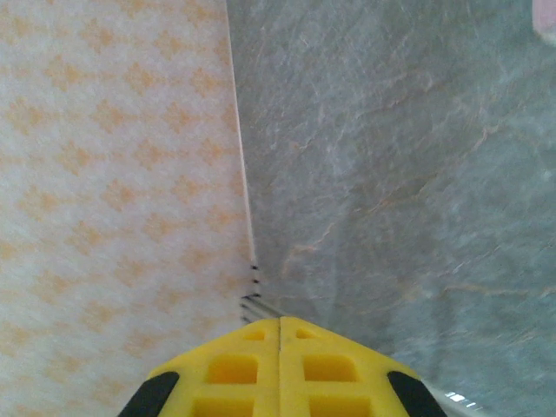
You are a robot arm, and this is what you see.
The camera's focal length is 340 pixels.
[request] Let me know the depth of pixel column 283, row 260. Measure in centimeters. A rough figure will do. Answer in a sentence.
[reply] Judging by eye, pixel column 283, row 260 is 56 cm from the camera.
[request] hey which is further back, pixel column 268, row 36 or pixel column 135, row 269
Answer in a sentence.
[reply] As for pixel column 268, row 36 and pixel column 135, row 269, the farther away is pixel column 135, row 269.
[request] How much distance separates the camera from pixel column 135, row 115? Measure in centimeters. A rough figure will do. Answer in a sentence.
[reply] Pixel column 135, row 115 lies at roughly 64 cm from the camera.
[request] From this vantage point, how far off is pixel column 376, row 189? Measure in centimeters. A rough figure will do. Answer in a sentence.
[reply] In this image, the depth of pixel column 376, row 189 is roughly 37 cm.
